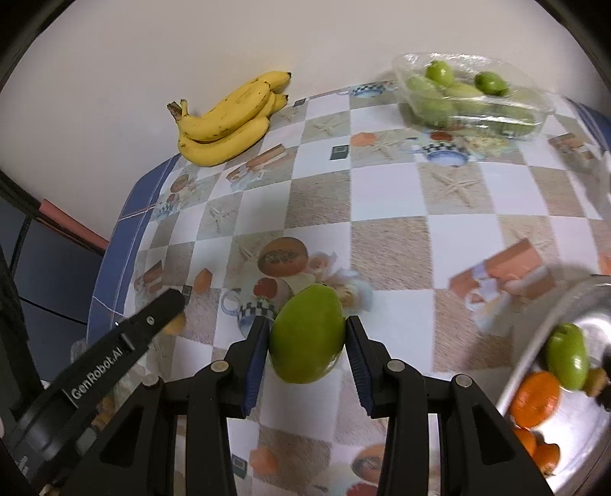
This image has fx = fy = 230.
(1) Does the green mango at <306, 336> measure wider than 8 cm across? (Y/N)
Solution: N
